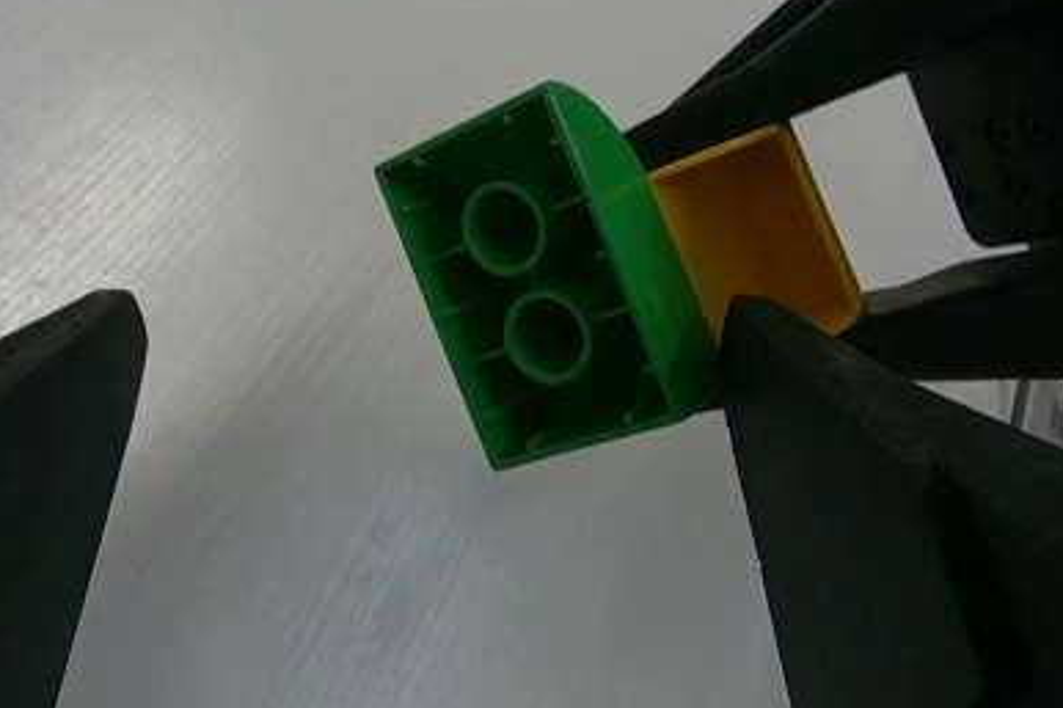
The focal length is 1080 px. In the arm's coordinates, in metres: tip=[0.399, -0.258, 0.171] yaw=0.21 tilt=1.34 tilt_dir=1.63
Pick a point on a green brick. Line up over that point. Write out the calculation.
Green brick: at (546, 282)
Going straight down, the gripper lands at: (416, 321)
Gap right in the picture ≈ 0.012 m
Gap up in the picture ≈ 0.005 m
Picture right, in the arm's axes = (cos(yaw), sin(yaw)) = (cos(0.21), sin(0.21)) = (0.978, 0.208)
Picture up, in the arm's axes = (-sin(yaw), cos(yaw)) = (-0.208, 0.978)
Move = gap right × picture right + gap up × picture up = 0.012 × (0.978, 0.208) + 0.005 × (-0.208, 0.978) = (0.011, 0.007) m
Target = tip + move = (0.399, -0.258) + (0.011, 0.007) = (0.410, -0.251) m
Distance to move = √(0.011² + 0.007²) = 0.013 m
Lined up already (within 0.02 m)? 0.013 < 0.02, so yes
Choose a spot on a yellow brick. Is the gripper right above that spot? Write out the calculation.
Yellow brick: at (761, 224)
Going straight down, the gripper lands at: (416, 321)
Gap right in the picture ≈ 0.048 m
Gap up in the picture ≈ 0.017 m
Picture right, in the arm's axes = (cos(yaw), sin(yaw)) = (cos(0.21), sin(0.21)) = (0.978, 0.208)
Picture up, in the arm's axes = (-sin(yaw), cos(yaw)) = (-0.208, 0.978)
Move = gap right × picture right + gap up × picture up = 0.048 × (0.978, 0.208) + 0.017 × (-0.208, 0.978) = (0.043, 0.027) m
Target = tip + move = (0.399, -0.258) + (0.043, 0.027) = (0.442, -0.231) m
Distance to move = √(0.043² + 0.027²) = 0.051 m
Lined up (within 0.02 m)? 0.051 ≥ 0.02, so no
